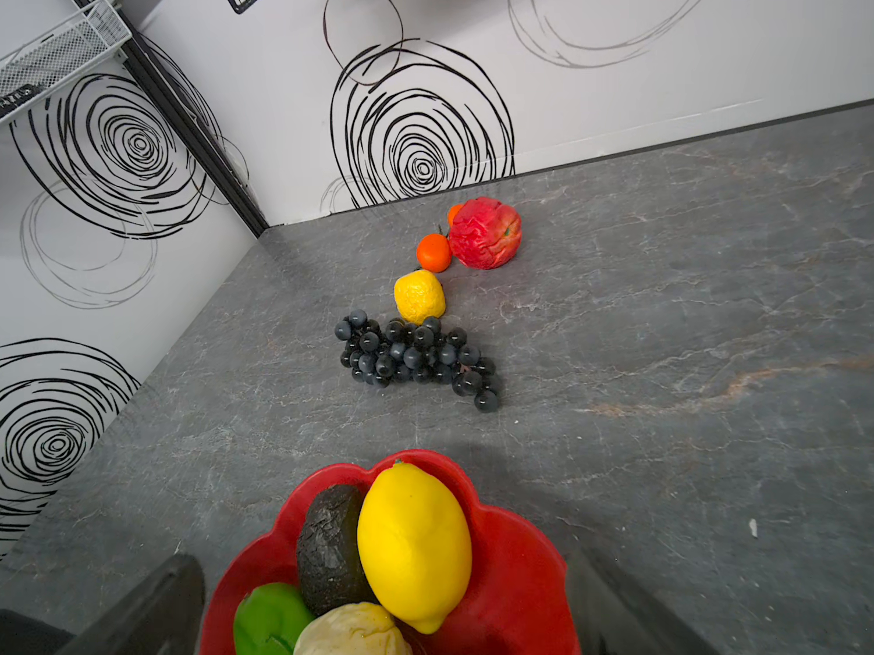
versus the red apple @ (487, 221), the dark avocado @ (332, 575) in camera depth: closer
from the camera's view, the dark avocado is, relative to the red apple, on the left.
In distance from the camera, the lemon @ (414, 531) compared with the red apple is closer.
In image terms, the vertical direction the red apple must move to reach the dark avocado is down.
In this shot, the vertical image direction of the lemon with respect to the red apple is down.
